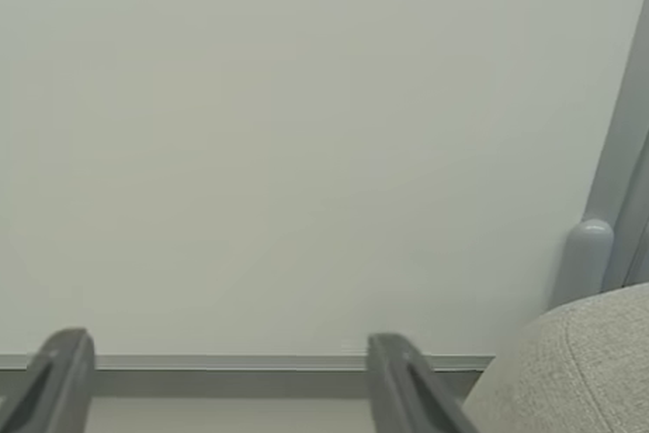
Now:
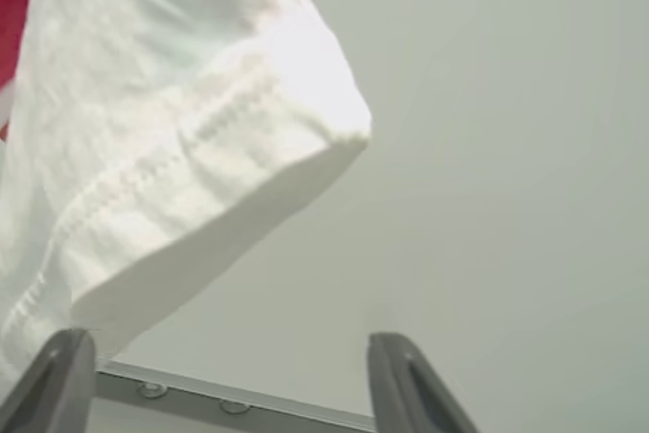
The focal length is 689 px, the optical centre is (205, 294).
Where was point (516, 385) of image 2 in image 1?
[306, 293]
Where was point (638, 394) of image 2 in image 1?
[418, 278]
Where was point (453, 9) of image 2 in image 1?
out of view
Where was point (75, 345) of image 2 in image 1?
on the gripper
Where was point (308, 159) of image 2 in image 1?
out of view
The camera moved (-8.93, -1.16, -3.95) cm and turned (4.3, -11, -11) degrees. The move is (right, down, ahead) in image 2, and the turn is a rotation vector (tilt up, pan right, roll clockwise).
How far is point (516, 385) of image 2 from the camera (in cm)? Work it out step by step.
In image 1: (306, 293)
Lens distortion: small
Without the rotation = (306, 293) rotated by (-4.3, 11, 11) degrees = (440, 379)
Shift in x = 440 - 516 = -76 px
Pixels from centre = 440 - 205 = 235 px
Depth = (focal length * move right - pixels from centre * move ahead) / shift = (689 * (-8.93) - 235 * (-3.95)) / (-76) = (-6152.77 - (-928.25)) / (-76) = -5224.52 / (-76) = 68.7 cm
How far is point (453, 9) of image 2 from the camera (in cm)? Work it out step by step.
In image 1: out of view, so can't triangulate
Depth: about 54.3 cm
